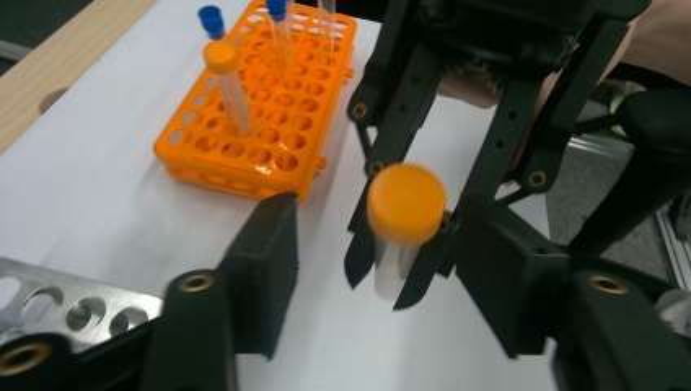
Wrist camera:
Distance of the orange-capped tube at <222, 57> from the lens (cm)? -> 21.9 cm
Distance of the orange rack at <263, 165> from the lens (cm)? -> 27.7 cm
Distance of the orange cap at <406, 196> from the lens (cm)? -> 10.1 cm
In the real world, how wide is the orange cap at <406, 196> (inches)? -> 0.8 in
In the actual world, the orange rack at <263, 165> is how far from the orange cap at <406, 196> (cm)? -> 19.5 cm
